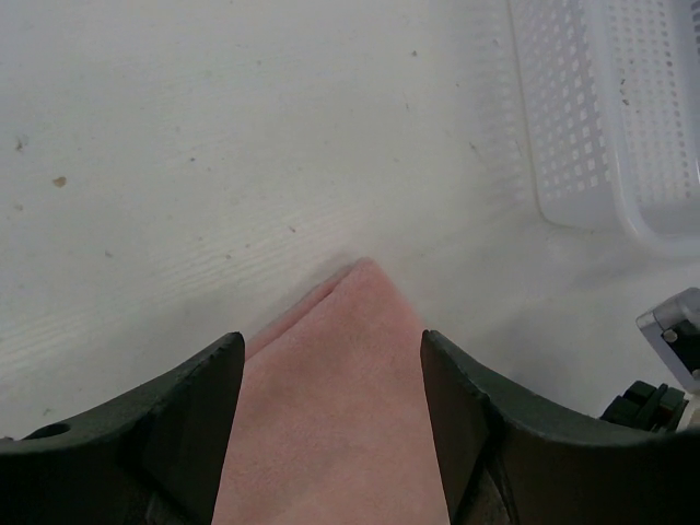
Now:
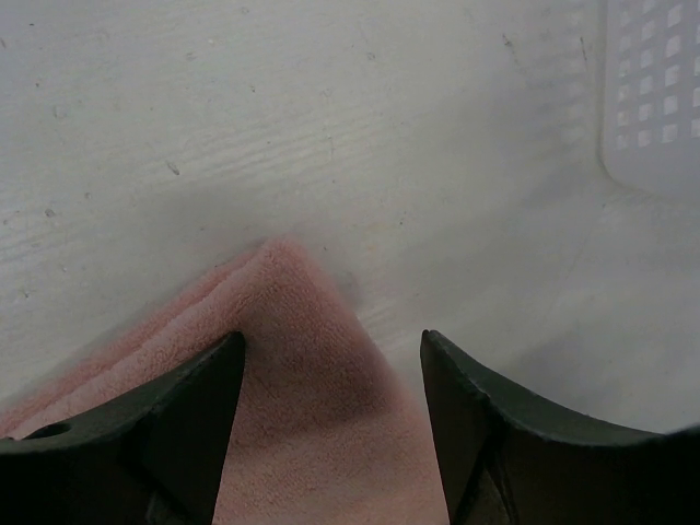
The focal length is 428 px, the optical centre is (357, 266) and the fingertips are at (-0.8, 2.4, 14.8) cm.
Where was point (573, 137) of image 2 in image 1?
[520, 198]
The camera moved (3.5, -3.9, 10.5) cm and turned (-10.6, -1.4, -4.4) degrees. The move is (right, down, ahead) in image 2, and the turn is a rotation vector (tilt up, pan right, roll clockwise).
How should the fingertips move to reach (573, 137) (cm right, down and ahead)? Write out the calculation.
Same point in image 1: (520, 198)
Lens distortion: small
With the camera's turn undone = (520, 198) rotated by (10.6, 1.4, 4.4) degrees = (548, 126)
Disparity in x = 548 - 573 = -25 px
Pixels from centre = 548 - 357 = 191 px
Depth = (focal length × move right - pixels from centre × move ahead) / disparity = (428 × 3.5 - 191 × 10.5) / (-25) = (1498 - 2005.5) / (-25) = -507.5 / (-25) = 20.3 cm
Right of the camera = (x - centre x) × depth / focal length = (573 - 357) × 20.3 / 428 = 10.2 cm
Down from the camera = (y - centre y) × depth / focal length = (137 - 266) × 20.3 / 428 = -6.1 cm
Offset = (right, down, depth) - fingertips = (10.2, -6.1, 20.3) - (-0.8, 2.4, 14.8) = (11.0, -8.5, 5.5) cm
Is that point where the fingertips would close? no
